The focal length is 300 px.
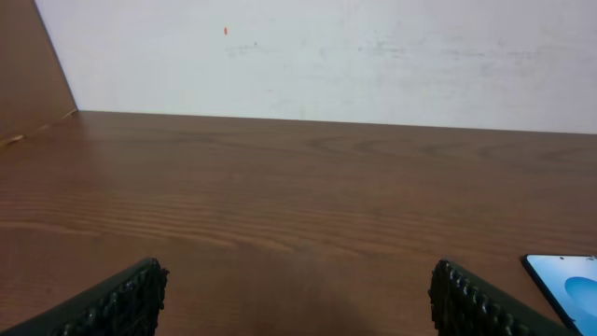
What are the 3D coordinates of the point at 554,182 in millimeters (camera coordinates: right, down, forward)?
(370, 20, 437)

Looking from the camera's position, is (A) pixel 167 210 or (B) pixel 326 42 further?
(B) pixel 326 42

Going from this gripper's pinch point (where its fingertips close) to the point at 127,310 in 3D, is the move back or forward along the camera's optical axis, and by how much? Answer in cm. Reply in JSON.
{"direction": "back", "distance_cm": 1.8}

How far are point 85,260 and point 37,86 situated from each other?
0.466 metres

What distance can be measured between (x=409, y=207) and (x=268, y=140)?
27.0cm

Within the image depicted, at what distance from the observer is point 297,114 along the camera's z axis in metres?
0.617

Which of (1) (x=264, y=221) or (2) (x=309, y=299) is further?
(1) (x=264, y=221)

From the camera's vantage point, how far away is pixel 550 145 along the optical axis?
1.760ft

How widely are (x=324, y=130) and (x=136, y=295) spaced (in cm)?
52.1

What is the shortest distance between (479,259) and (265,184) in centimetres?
27.1

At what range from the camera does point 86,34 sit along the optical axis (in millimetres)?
578

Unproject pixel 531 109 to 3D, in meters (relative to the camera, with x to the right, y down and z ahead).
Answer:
(0.437, -0.112, 0.569)

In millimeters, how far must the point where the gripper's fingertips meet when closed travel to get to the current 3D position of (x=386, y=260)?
240

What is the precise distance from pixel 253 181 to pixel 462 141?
38.4 cm

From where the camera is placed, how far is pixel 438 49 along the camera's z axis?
0.530 m

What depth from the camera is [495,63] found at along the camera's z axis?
533mm

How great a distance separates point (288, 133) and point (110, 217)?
0.314 meters

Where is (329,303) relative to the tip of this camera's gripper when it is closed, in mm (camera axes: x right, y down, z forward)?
(27, 86, 172)

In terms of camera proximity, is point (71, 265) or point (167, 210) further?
point (167, 210)

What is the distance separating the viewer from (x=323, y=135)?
56.2cm

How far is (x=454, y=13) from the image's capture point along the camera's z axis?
0.501m

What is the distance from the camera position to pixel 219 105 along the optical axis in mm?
626

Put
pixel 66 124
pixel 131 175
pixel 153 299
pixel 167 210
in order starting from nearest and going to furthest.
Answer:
pixel 153 299, pixel 167 210, pixel 131 175, pixel 66 124

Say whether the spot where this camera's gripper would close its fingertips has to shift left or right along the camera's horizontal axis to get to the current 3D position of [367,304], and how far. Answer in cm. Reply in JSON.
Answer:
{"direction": "right", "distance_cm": 6.0}

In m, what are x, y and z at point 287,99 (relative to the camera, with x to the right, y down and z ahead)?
(-0.026, -0.138, 0.604)

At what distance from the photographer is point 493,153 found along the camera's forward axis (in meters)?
0.510

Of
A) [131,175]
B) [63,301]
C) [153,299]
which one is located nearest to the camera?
[153,299]
